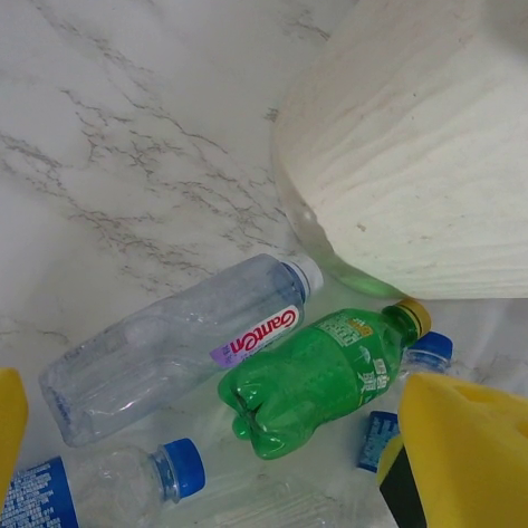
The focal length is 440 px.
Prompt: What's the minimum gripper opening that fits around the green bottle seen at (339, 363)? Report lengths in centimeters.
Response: 5.7

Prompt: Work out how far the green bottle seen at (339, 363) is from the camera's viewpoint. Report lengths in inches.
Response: 10.4

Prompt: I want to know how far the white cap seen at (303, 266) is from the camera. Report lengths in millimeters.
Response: 289

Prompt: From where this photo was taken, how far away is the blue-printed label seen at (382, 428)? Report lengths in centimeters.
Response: 31.5

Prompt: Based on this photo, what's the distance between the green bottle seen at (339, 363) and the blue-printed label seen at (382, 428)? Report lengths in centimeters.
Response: 9.1

